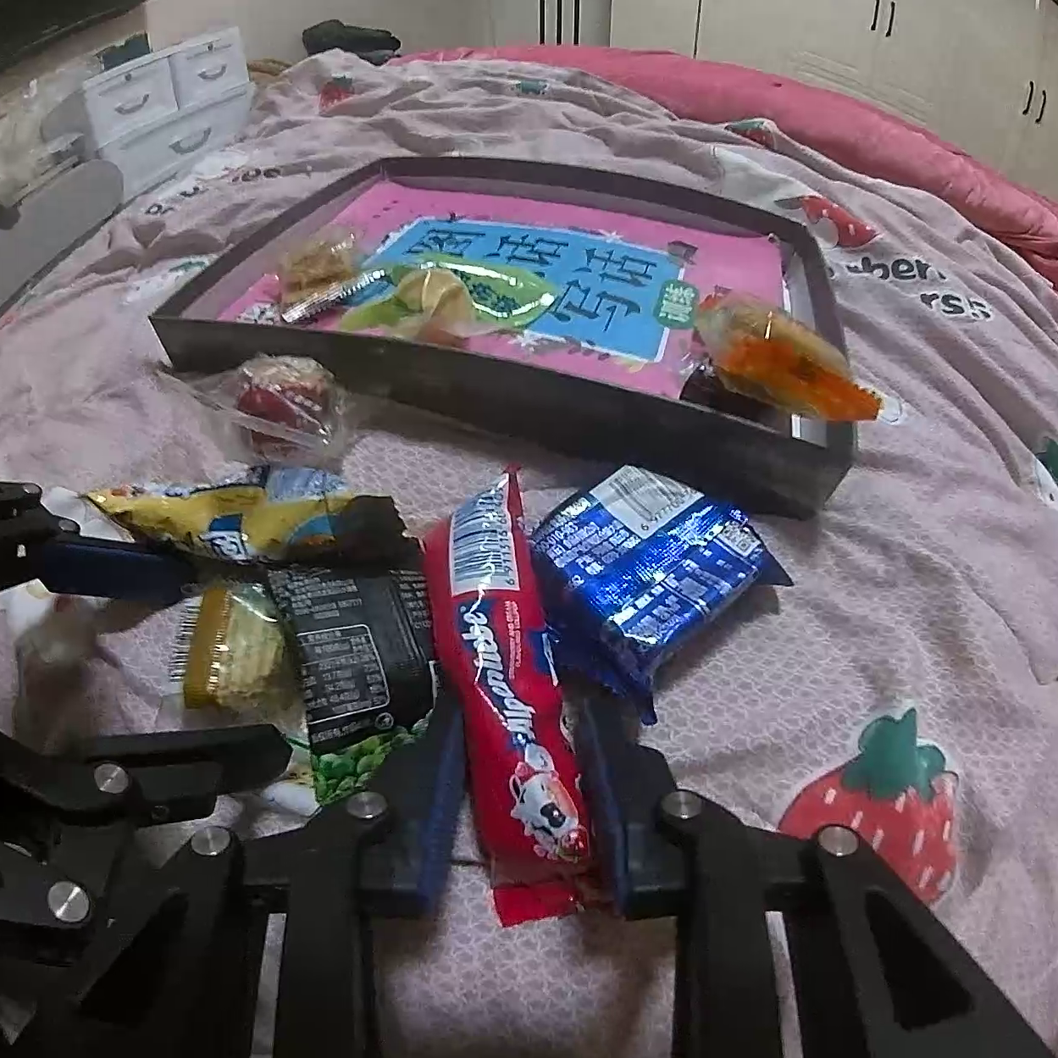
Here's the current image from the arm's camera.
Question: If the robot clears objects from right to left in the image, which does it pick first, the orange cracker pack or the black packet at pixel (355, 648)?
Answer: The orange cracker pack

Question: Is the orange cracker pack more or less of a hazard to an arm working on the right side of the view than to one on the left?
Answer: More

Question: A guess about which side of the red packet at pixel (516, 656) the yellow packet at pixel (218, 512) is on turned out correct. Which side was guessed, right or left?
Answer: Left

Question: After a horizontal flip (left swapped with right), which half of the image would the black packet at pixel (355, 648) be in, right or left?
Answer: Right

